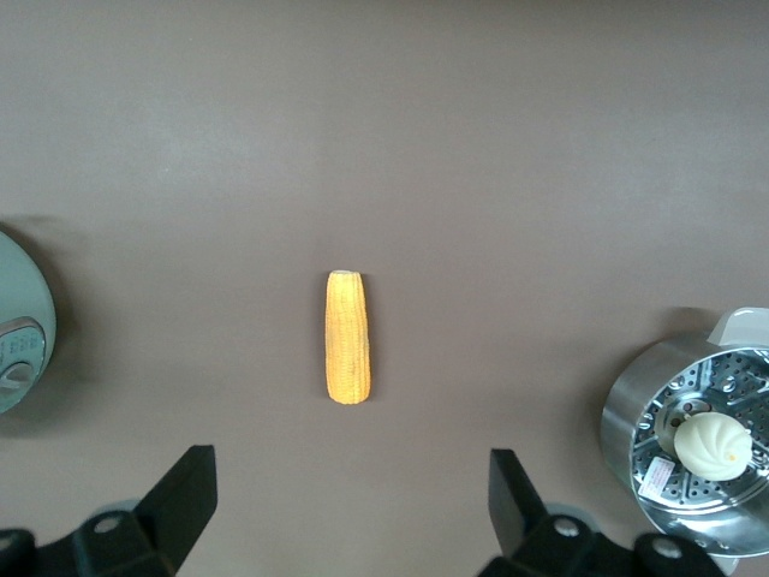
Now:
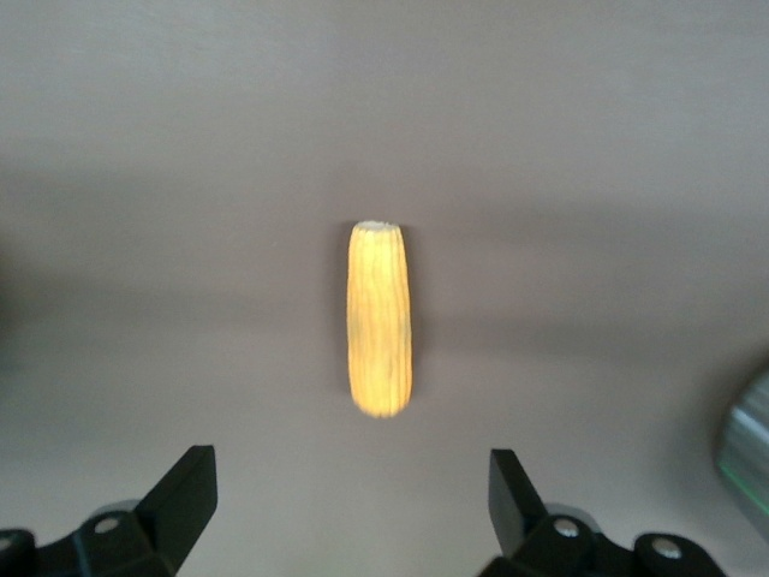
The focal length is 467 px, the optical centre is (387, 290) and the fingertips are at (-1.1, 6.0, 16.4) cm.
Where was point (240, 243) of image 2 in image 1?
[253, 287]
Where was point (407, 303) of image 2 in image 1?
[365, 322]
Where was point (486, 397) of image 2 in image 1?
[426, 396]
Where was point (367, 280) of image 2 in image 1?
[337, 305]
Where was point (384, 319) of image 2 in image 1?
[349, 332]
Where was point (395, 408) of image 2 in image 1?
[358, 396]
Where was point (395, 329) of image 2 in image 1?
[357, 339]
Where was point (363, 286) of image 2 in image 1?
[335, 309]
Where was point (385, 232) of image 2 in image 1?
[349, 274]
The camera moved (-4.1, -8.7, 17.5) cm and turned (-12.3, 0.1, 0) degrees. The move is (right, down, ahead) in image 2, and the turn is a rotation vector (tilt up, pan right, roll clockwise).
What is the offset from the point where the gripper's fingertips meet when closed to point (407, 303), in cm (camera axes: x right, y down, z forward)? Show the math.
Same point in image 1: (365, 322)
Lens distortion: small
With the camera's turn undone = (365, 322) rotated by (12.3, -0.1, 0) degrees = (364, 221)
Disparity in y = 221 − 303 = -82 px
Pixels from centre = 221 − 290 = -69 px
Depth = (focal length × move down − pixels from centre × move ahead) ÷ disparity = (467 × (-8.7) − (-69) × 17.5) ÷ (-82) = (-4062.9 − (-1207.5)) ÷ (-82) = -2855.4 ÷ (-82) = 34.8 cm
Right of the camera = (x − centre x) × depth ÷ focal length = (407 − 387) × 34.8 ÷ 467 = 1.5 cm
Down from the camera = (y − centre y) × depth ÷ focal length = (303 − 290) × 34.8 ÷ 467 = 1.0 cm
Offset = (right, down, depth) − fingertips = (1.5, 1.0, 34.8) − (-1.1, 6.0, 16.4) = (2.6, -5.0, 18.4) cm
Would closing now pinch that exact spot? no
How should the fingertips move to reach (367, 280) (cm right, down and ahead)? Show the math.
Same point in image 1: (337, 305)
Lens distortion: small
With the camera's turn undone = (337, 305) rotated by (12.3, -0.1, 0) degrees = (335, 204)
Disparity in y = 204 − 280 = -76 px
Pixels from centre = 204 − 290 = -86 px
Depth = (focal length × move down − pixels from centre × move ahead) ÷ disparity = (467 × (-8.7) − (-86) × 17.5) ÷ (-76) = (-4062.9 − (-1505)) ÷ (-76) = -2557.9 ÷ (-76) = 33.7 cm
Right of the camera = (x − centre x) × depth ÷ focal length = (367 − 387) × 33.7 ÷ 467 = -1.4 cm
Down from the camera = (y − centre y) × depth ÷ focal length = (280 − 290) × 33.7 ÷ 467 = -0.7 cm
Offset = (right, down, depth) − fingertips = (-1.4, -0.7, 33.7) − (-1.1, 6.0, 16.4) = (-0.3, -6.7, 17.3) cm
Would closing now pinch that exact spot? no
